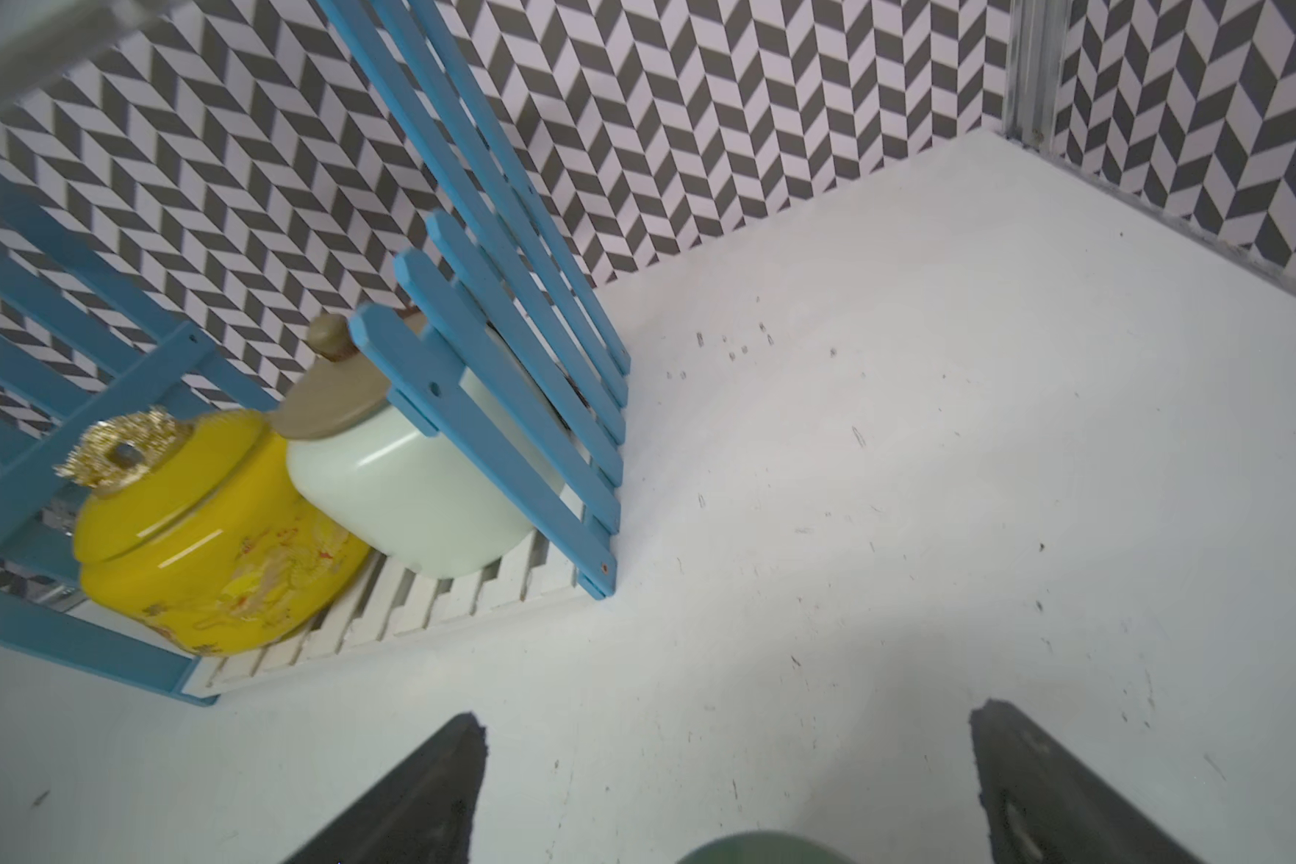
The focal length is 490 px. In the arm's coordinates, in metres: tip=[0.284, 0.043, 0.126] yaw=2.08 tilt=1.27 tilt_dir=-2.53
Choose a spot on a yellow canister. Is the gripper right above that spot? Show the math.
Yellow canister: at (209, 530)
Spot straight below the gripper: (815, 841)
Offset right in the image ≈ -0.275 m
Offset up in the image ≈ 0.116 m
Image right, in the arm's axes = (cos(yaw), sin(yaw)) = (cos(2.08), sin(2.08)) = (-0.487, 0.873)
Image up, in the arm's axes = (-sin(yaw), cos(yaw)) = (-0.873, -0.487)
Move = offset right * image right + offset up * image up = -0.275 * (-0.487, 0.873) + 0.116 * (-0.873, -0.487) = (0.033, -0.297) m
New position = tip + move = (0.284, 0.043) + (0.033, -0.297) = (0.317, -0.254) m
Distance to move = sqrt(0.033^2 + (-0.297)^2) = 0.299 m
Lined up (within 0.02 m)? 0.299 >= 0.02, so no
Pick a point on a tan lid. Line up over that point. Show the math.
Tan lid: at (342, 395)
Spot straight below the gripper: (815, 841)
Offset right in the image ≈ -0.179 m
Offset up in the image ≈ 0.147 m
Image right, in the arm's axes = (cos(yaw), sin(yaw)) = (cos(2.08), sin(2.08)) = (-0.487, 0.873)
Image up, in the arm's axes = (-sin(yaw), cos(yaw)) = (-0.873, -0.487)
Move = offset right * image right + offset up * image up = -0.179 * (-0.487, 0.873) + 0.147 * (-0.873, -0.487) = (-0.041, -0.228) m
New position = tip + move = (0.284, 0.043) + (-0.041, -0.228) = (0.243, -0.185) m
Distance to move = sqrt((-0.041)^2 + (-0.228)^2) = 0.232 m
Lined up before the move (within 0.02 m)? 0.232 >= 0.02, so no
